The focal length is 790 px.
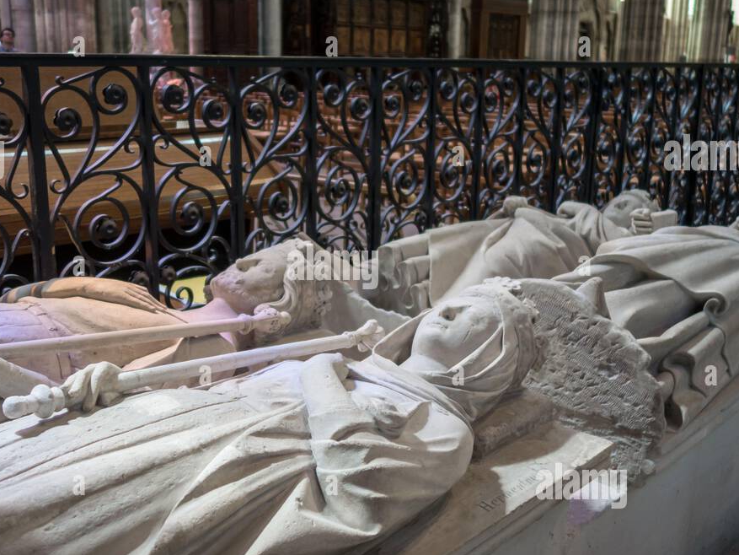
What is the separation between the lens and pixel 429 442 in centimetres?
182

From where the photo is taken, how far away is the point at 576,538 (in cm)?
226

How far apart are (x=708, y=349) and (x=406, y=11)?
13.3 meters

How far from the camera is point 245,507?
153cm

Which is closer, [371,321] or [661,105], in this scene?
[371,321]

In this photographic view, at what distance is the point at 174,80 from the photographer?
34.5 ft

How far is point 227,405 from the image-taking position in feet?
6.05

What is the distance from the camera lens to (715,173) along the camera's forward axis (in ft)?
23.8

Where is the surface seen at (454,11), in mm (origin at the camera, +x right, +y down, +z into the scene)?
(1582, -4974, 15026)

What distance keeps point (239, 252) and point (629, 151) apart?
3.38 metres

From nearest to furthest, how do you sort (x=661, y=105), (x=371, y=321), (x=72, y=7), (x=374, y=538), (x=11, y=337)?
(x=374, y=538) < (x=11, y=337) < (x=371, y=321) < (x=661, y=105) < (x=72, y=7)

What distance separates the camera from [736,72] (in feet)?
22.4

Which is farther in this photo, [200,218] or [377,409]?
[200,218]

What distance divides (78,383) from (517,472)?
116 cm

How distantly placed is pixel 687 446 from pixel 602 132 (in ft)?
11.3

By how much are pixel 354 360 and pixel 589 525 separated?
85cm

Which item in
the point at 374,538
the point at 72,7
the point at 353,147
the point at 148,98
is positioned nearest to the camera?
the point at 374,538

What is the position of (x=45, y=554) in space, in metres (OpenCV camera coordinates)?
(-0.58, 0.49, 1.36)

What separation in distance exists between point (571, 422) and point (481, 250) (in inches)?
39.9

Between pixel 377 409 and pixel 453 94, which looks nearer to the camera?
pixel 377 409

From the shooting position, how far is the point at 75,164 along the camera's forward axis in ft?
17.0

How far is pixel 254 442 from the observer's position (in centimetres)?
166

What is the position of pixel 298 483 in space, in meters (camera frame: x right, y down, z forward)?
(-0.15, 0.43, 1.63)
